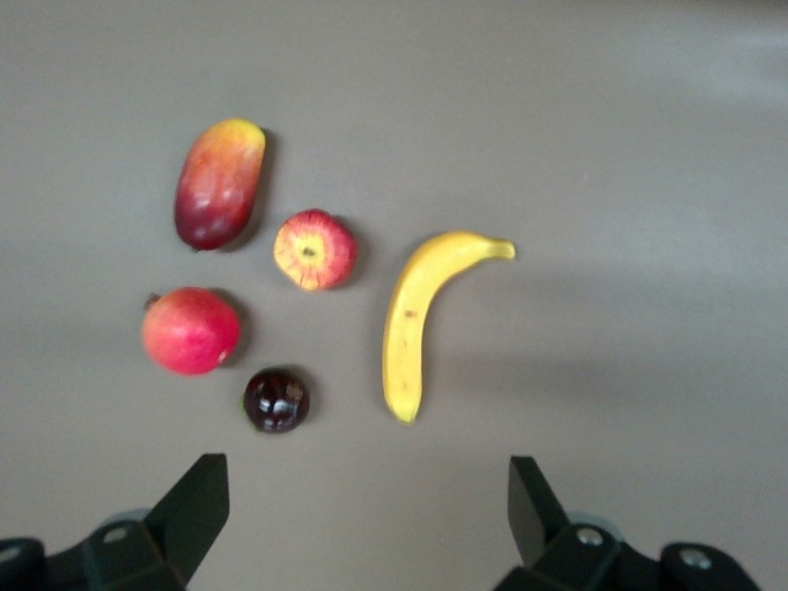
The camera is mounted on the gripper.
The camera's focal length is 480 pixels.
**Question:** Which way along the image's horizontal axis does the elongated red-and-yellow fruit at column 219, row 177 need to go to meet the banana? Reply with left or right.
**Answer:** right

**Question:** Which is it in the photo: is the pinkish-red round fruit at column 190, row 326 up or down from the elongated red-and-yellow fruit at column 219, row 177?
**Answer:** down

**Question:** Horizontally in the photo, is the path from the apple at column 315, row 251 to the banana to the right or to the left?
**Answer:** right

